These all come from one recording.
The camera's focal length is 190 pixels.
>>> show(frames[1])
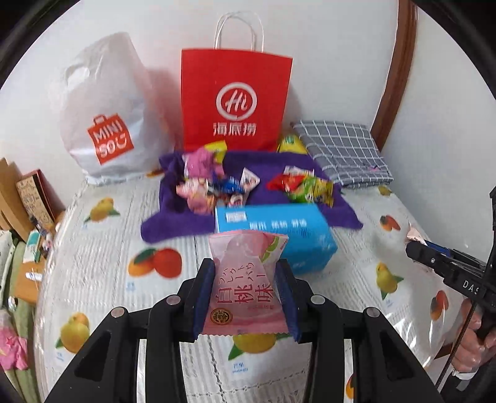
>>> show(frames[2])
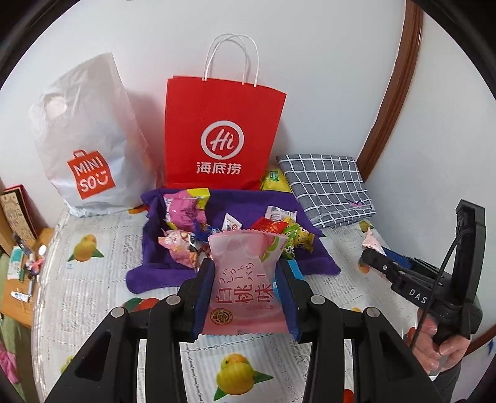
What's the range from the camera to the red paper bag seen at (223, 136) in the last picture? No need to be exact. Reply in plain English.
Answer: I'd estimate 345 mm.
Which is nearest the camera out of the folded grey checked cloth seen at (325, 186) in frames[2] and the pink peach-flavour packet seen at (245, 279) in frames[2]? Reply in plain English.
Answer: The pink peach-flavour packet sits closer.
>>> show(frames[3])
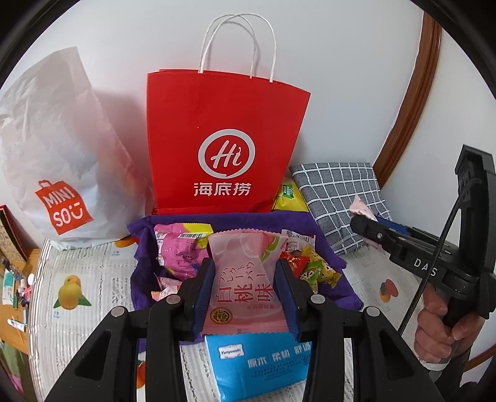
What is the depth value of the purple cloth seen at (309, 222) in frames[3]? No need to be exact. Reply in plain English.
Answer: 385 mm from the camera.
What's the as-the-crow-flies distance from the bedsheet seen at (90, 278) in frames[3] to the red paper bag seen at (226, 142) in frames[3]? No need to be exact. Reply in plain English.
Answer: approx 311 mm
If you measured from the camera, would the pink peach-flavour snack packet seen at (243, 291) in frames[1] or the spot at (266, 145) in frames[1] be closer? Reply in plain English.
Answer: It's the pink peach-flavour snack packet seen at (243, 291) in frames[1].
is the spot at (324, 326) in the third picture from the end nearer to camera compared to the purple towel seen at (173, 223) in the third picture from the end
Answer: yes
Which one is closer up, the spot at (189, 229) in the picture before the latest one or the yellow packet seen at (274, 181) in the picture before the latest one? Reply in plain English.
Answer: It's the spot at (189, 229) in the picture before the latest one.
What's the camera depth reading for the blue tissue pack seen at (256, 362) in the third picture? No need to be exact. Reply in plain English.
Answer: 159 mm.
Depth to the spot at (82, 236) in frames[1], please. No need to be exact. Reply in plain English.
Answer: It's 251 mm away.
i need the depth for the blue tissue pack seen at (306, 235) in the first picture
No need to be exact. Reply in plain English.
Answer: The blue tissue pack seen at (306, 235) in the first picture sits about 233 mm away.
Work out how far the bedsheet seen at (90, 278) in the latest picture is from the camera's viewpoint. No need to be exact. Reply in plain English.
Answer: Looks like 227 mm.
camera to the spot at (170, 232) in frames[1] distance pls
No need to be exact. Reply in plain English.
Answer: Maybe 267 mm.
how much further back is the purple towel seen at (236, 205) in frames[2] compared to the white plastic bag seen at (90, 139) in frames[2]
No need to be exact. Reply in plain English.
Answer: That's about 228 mm.
